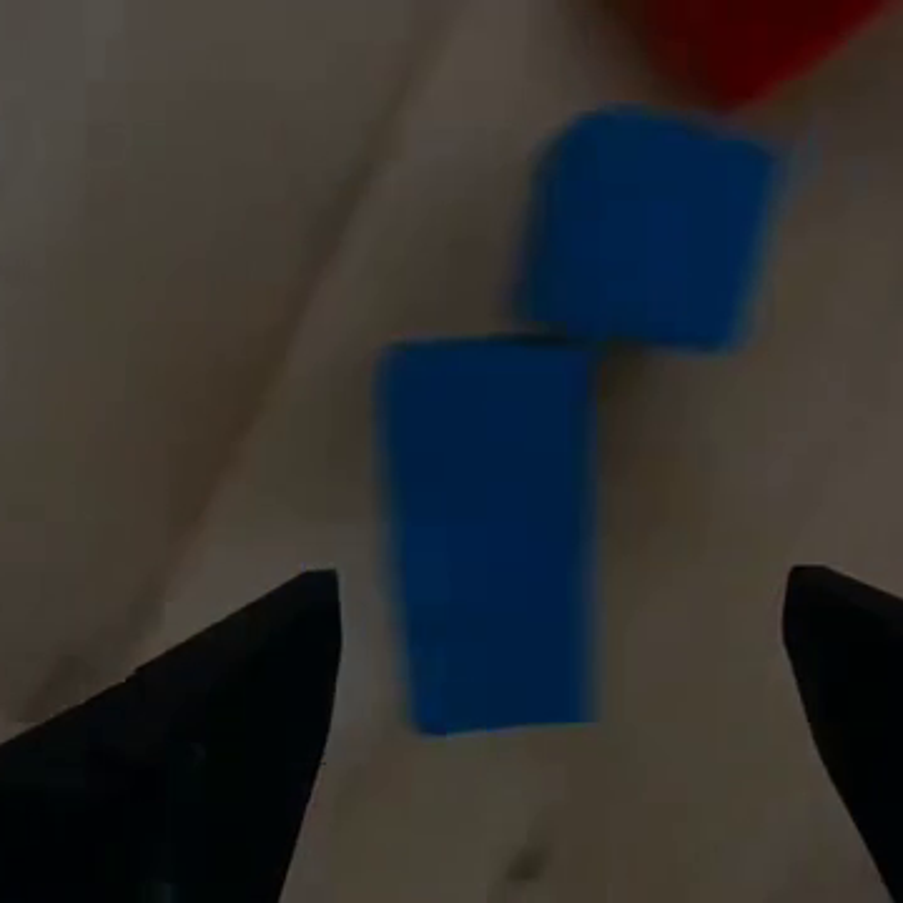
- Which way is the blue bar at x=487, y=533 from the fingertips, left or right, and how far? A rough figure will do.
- left: 0.01 m
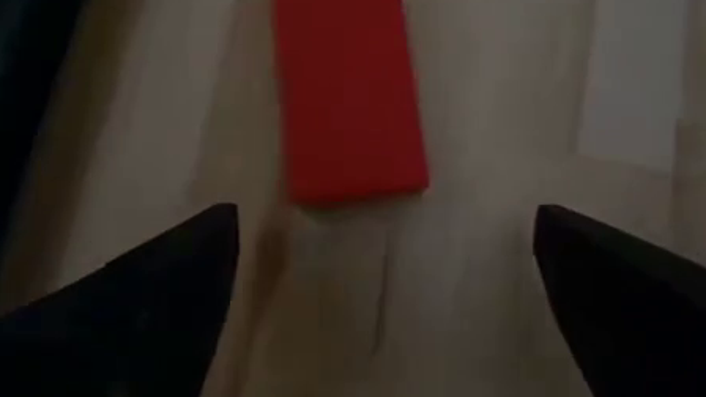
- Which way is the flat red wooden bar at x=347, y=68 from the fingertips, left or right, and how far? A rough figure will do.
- left: 0.01 m
